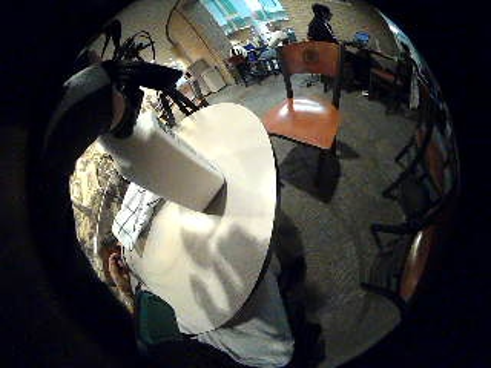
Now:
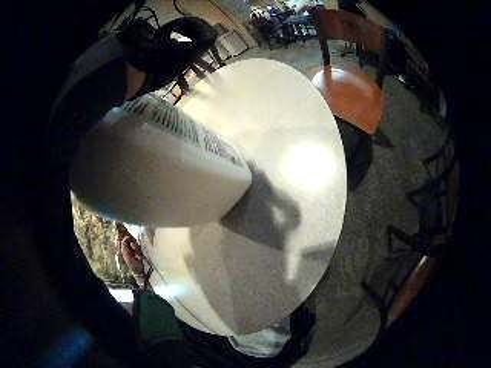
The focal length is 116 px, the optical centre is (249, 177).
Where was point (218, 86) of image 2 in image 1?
[199, 123]
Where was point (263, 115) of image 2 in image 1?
[230, 143]
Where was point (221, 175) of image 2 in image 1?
[204, 169]
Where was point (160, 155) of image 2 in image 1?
[181, 152]
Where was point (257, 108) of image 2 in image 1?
[226, 139]
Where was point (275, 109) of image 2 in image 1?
[237, 139]
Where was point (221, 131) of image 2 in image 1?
[204, 155]
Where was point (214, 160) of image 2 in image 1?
[201, 161]
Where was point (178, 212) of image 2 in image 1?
[180, 189]
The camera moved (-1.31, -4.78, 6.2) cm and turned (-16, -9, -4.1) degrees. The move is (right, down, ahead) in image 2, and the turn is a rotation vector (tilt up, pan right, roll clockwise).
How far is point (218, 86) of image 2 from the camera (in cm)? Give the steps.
Same point in image 1: (199, 123)
Lens distortion: too large to triangulate
Estimated depth: about 21.2 cm
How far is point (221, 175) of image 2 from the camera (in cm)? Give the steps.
Same point in image 1: (204, 169)
Lens distortion: small
Without the rotation = (204, 169) rotated by (16, 9, 4.1) degrees = (224, 133)
Parallax in y = 133 - 175 = -42 px
Pixels from centre = 133 - 177 = -44 px
Depth = (focal length * move down - pixels from centre * move ahead) / parallax = (116 * (-4.78) - (-44) * 6.2) / (-42) = (-554.48 - (-272.8)) / (-42) = -281.68 / (-42) = 6.7 cm
